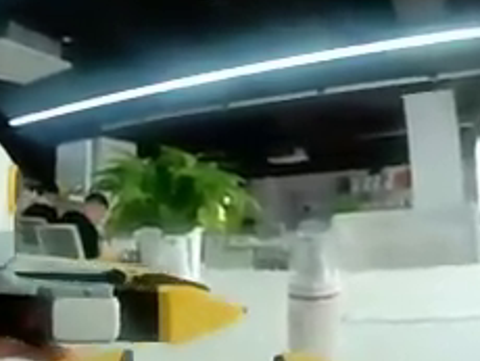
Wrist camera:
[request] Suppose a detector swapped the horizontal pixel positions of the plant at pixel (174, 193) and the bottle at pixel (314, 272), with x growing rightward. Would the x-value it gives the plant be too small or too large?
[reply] too large
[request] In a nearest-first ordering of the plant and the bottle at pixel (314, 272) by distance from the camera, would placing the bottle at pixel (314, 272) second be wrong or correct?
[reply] wrong
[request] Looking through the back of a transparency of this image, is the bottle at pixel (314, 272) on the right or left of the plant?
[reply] left
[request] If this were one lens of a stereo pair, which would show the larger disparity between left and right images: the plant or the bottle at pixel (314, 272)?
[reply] the bottle
